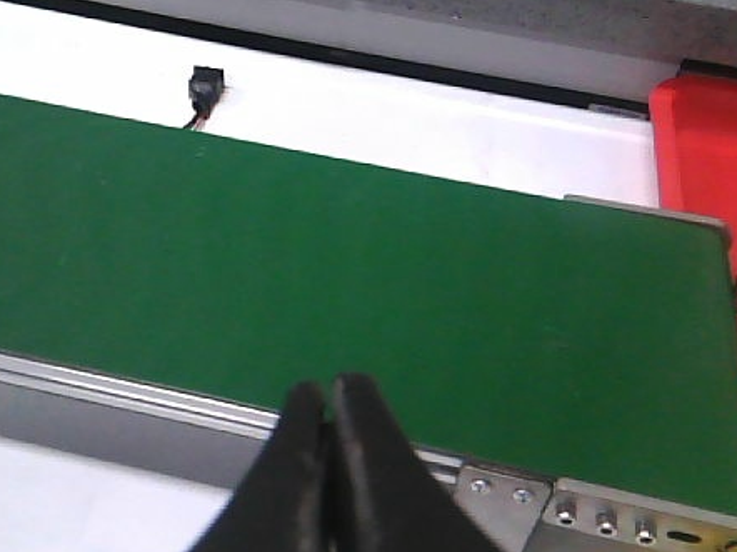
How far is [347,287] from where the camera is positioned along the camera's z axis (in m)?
0.35

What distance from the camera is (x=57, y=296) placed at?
0.34m

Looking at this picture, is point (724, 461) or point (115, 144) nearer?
point (724, 461)

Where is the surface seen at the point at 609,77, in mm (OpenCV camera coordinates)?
(158, -130, 538)

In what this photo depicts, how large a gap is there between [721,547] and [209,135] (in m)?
0.28

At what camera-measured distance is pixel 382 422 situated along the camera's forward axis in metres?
0.10

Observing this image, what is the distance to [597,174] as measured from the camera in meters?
0.52

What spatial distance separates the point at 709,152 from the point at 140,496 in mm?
396

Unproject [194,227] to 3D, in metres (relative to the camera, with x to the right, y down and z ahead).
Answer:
(-0.079, -0.022, 0.365)

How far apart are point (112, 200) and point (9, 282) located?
60mm

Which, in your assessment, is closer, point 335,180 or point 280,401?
point 280,401

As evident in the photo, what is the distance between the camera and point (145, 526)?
351mm

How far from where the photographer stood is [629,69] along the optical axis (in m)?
0.53

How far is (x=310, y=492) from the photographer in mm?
86

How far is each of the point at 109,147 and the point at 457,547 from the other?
357 millimetres

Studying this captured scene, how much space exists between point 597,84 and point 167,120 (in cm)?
28.4

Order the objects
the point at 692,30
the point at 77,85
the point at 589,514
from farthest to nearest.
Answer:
the point at 77,85
the point at 692,30
the point at 589,514

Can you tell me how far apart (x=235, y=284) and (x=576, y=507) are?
15.9 cm

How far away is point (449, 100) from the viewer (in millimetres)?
552

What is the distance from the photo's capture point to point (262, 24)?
566 millimetres

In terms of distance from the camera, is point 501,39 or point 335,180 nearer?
point 335,180

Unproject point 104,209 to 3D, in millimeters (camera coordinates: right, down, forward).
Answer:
(-121, -30, 368)

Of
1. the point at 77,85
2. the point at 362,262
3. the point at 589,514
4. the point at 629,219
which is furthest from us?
the point at 77,85
